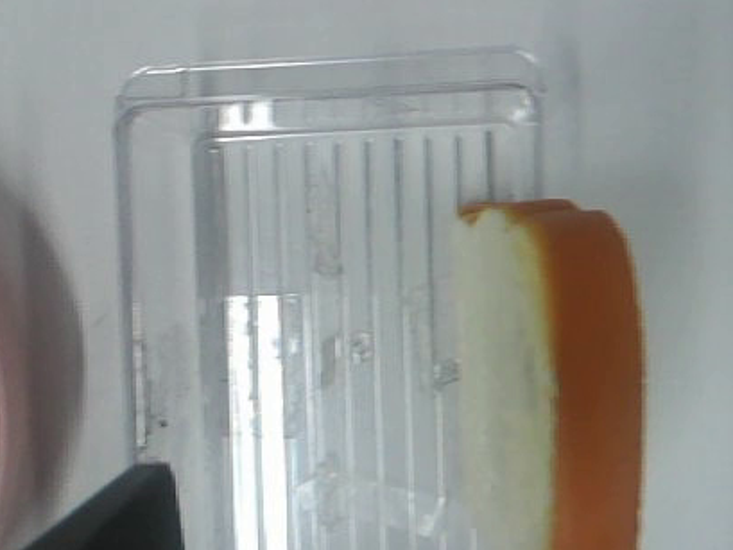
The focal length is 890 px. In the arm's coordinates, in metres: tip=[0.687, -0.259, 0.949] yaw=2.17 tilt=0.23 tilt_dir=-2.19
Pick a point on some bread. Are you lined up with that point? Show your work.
Bread: pixel (545, 282)
Going straight down, the gripper lands at: (477, 319)
Error right in the picture ~ 0.017 m
Error up in the picture ~ 0.019 m
Picture right, in the arm's axes = (cos(yaw), sin(yaw)) = (cos(2.17), sin(2.17)) = (-0.564, 0.826)
Picture up, in the arm's axes = (-sin(yaw), cos(yaw)) = (-0.826, -0.564)
Move = error right * picture right + error up * picture up = 0.017 * (-0.564, 0.826) + 0.019 * (-0.826, -0.564) = (-0.025, 0.003) m
New position = tip + move = (0.687, -0.259) + (-0.025, 0.003) = (0.662, -0.256) m
Distance to move = sqrt((-0.025)**2 + 0.003**2) = 0.025 m
Lined up (within 0.02 m)? 0.025 >= 0.02, so no
